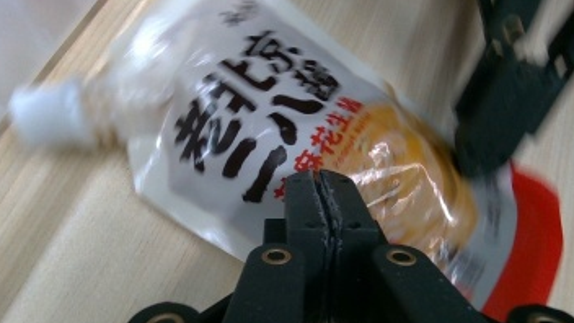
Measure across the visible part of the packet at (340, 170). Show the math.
Actual span ~ 17.4 cm
Endpoints: (114, 43), (548, 287)
Apparent span = sqrt((548 - 114)**2 + (287 - 43)**2) = 498 px
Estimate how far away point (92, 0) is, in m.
0.125
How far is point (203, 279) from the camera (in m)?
0.110
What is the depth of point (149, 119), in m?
0.104
